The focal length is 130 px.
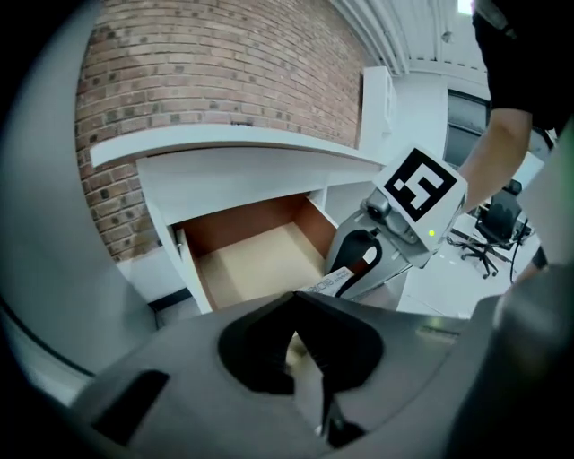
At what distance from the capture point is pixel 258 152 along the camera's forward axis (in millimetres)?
170

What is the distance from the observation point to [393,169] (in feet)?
0.376

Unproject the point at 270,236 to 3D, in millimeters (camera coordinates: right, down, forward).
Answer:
(-55, 21, 358)

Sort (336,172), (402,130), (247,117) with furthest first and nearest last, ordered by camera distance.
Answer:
(402,130) > (247,117) > (336,172)

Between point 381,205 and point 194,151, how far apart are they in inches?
8.28

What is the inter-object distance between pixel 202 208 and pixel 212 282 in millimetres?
165

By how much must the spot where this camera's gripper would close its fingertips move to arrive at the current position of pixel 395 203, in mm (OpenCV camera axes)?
(98, -79, 7)

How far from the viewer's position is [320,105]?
84.0 cm

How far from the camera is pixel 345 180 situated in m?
0.383

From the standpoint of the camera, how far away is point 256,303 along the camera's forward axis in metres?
0.087

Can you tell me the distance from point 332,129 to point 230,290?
138.9 cm

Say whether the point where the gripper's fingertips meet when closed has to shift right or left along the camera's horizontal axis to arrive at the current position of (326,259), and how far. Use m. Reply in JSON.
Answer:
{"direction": "right", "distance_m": 0.048}

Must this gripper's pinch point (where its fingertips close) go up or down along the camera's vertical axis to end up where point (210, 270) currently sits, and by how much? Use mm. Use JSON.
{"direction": "down", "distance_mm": 34}

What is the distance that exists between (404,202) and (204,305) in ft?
0.837

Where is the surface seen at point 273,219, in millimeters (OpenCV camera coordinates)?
(-44, -23, 344)

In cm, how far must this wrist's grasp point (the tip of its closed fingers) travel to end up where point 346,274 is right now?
9.8

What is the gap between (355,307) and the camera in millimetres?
70

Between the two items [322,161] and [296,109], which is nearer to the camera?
[322,161]

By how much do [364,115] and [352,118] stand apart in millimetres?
164

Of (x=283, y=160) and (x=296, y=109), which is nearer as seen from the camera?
(x=283, y=160)

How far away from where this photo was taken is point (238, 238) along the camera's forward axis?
304 mm

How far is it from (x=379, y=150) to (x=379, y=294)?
1.595m

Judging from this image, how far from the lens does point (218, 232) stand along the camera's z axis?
0.819 feet

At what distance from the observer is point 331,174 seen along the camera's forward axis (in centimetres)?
31.4

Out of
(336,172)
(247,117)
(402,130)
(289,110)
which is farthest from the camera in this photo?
(402,130)

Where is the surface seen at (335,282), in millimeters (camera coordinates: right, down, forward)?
(59, 72, 167)
